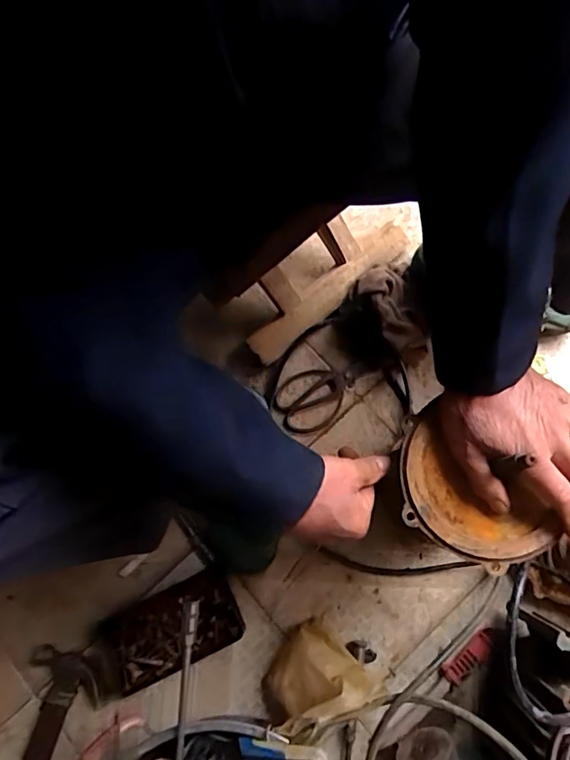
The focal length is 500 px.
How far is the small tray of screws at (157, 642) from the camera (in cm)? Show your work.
Endpoints: (96, 668), (236, 601)
True span: about 20.9 cm
Span in pixels = sqrt((236 - 96)^2 + (668 - 601)^2) = 155 px
Depth = focal length * true span / span in pixels = 500 * 20.9 / 155 = 67.4 cm
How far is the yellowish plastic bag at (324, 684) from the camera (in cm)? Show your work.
Endpoints: (280, 730), (385, 672)
True span: about 14.8 cm
Span in pixels = sqrt((385 - 280)^2 + (730 - 672)^2) = 120 px
Depth = focal length * true span / span in pixels = 500 * 14.8 / 120 = 61.7 cm
